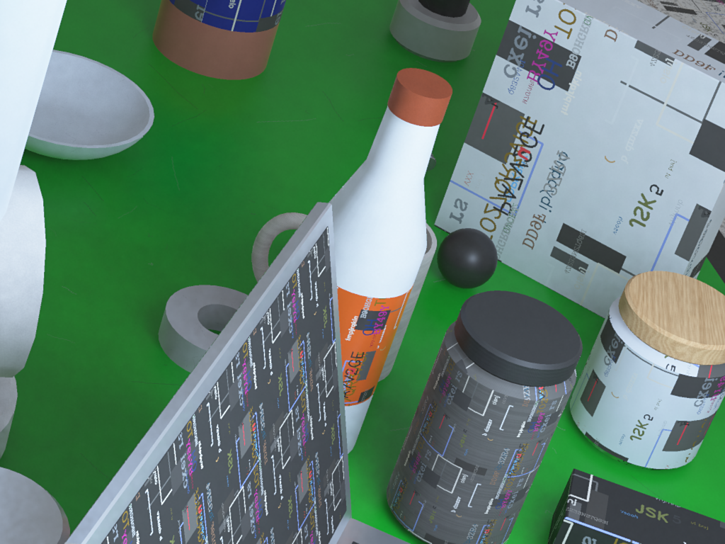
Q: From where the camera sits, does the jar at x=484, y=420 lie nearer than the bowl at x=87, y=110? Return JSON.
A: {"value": true}
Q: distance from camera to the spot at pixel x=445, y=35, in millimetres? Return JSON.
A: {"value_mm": 1598}
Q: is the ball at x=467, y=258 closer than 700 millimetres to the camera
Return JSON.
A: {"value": false}
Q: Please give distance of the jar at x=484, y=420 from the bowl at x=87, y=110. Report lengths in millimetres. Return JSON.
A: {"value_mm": 451}
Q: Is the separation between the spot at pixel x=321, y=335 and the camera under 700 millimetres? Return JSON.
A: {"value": false}
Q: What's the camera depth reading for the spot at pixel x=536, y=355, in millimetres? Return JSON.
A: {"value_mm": 1050}
